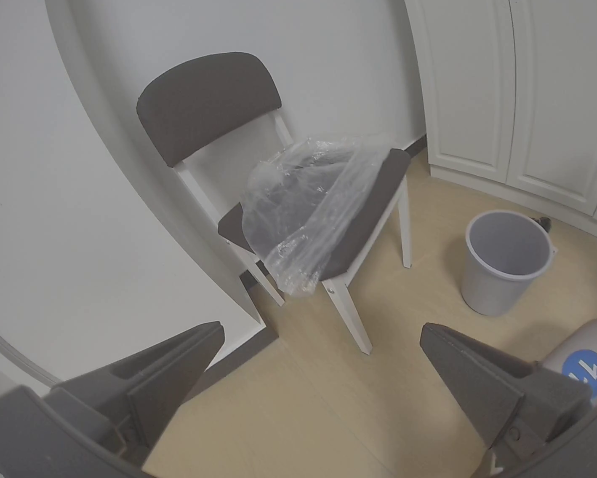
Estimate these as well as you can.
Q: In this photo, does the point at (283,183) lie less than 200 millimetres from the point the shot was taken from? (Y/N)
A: N
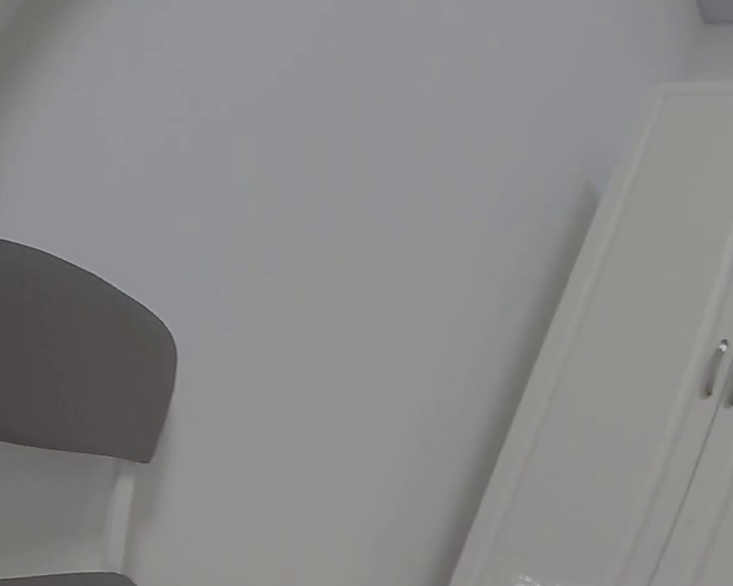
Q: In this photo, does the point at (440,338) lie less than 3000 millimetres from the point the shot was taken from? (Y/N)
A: Y
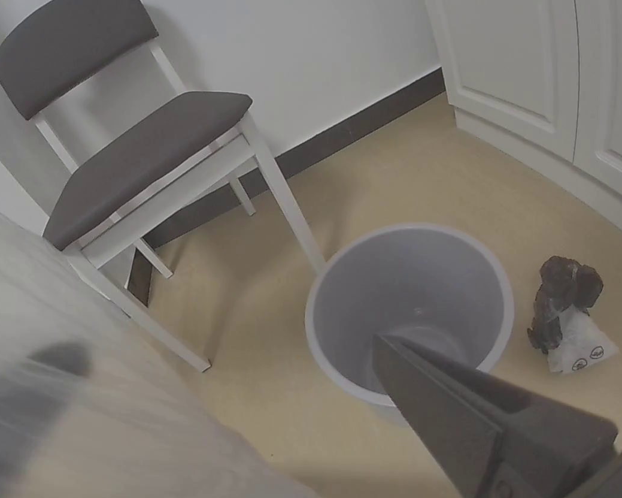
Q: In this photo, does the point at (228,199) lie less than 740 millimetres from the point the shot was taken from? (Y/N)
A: N
